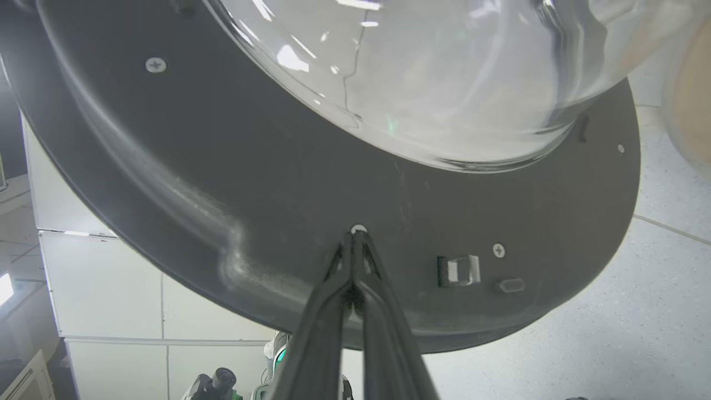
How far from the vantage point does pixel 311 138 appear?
134 mm

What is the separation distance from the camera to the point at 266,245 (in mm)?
113

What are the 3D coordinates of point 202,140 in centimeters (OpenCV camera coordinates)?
(-6.5, -2.6, 11.8)

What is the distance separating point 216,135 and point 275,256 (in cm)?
6.0

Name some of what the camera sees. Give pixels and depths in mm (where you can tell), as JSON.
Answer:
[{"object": "glass bowl", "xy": [422, 84]}, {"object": "washing machine door", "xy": [267, 184], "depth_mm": 121}, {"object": "small latch", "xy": [459, 270]}]

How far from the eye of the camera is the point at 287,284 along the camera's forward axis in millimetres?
110

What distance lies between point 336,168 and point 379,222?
0.034m

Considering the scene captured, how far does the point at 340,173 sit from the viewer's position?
13.4 cm

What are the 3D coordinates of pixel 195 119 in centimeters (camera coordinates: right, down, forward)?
(-6.9, -3.6, 12.0)

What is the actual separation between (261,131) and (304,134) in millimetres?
20

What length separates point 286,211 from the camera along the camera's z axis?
0.394 ft

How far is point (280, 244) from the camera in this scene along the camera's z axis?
11.4 cm

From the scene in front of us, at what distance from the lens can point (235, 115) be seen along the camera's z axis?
12.6cm

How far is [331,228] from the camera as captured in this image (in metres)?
0.123

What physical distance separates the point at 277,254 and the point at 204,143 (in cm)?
5.8
